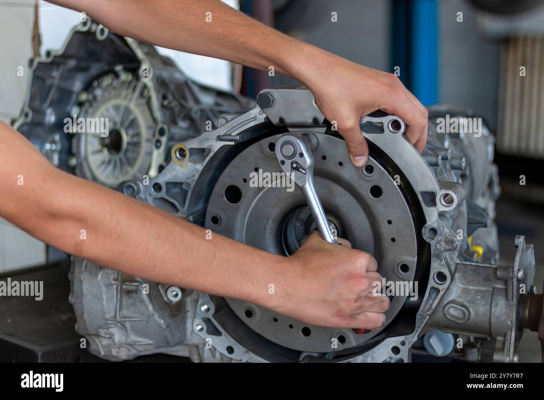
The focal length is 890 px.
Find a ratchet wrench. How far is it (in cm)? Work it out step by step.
Location: (303, 176)
Edges: (286, 134), (331, 242)
Size in the image = sqrt((331 - 286)**2 + (242 - 134)**2) = 117 px
Physical size ~ 13.7 cm
Distance from the camera = focal length * physical size / size in the image = 890 * 13.7 / 117 = 104.2 cm
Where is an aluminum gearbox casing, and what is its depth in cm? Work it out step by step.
Location: (374, 221)
Edges: (74, 270), (521, 238)
Size in the image = sqrt((521 - 74)**2 + (270 - 238)**2) = 448 px
Physical size ~ 55.4 cm
Distance from the camera = focal length * physical size / size in the image = 890 * 55.4 / 448 = 110.1 cm
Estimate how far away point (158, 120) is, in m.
1.498
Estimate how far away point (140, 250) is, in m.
0.924
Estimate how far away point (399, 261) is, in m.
1.046
